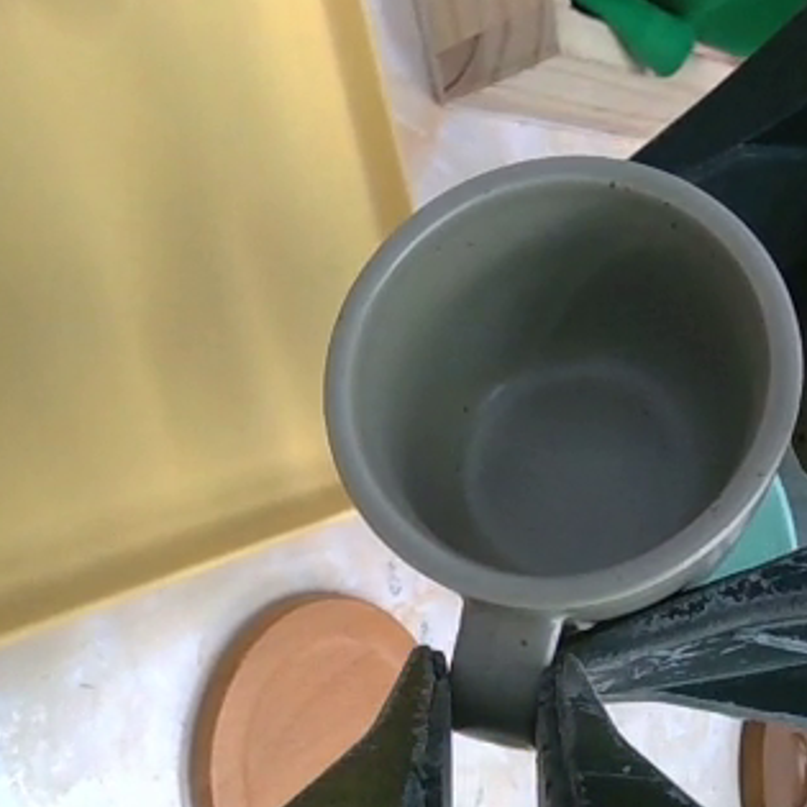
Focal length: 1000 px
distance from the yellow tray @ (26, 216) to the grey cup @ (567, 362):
5.2 in
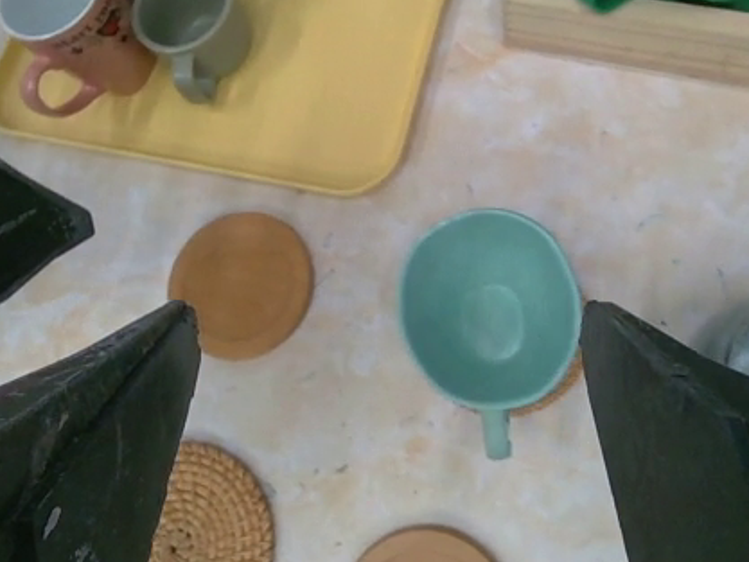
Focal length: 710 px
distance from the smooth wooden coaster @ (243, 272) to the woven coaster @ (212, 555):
6.1 in
